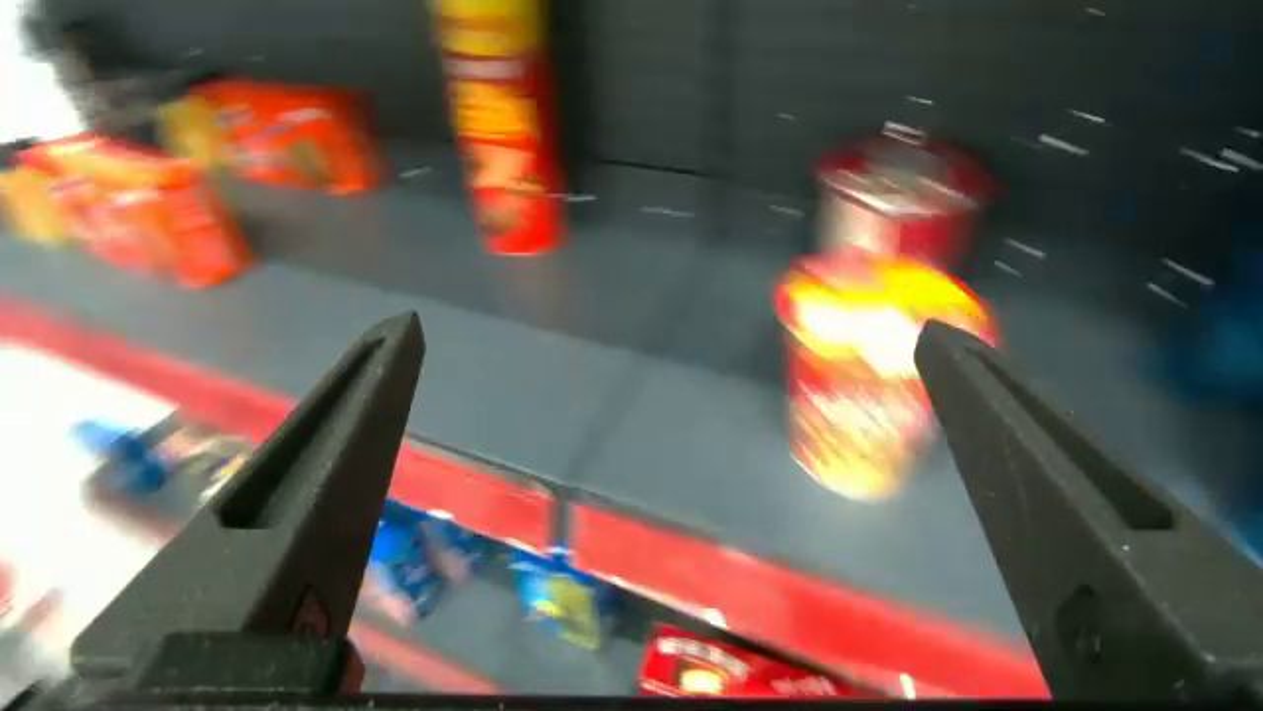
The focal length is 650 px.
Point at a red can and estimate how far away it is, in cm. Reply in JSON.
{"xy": [904, 188], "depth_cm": 39.5}
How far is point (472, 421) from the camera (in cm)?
42.0
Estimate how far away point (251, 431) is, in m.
0.469
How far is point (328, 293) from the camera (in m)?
0.539
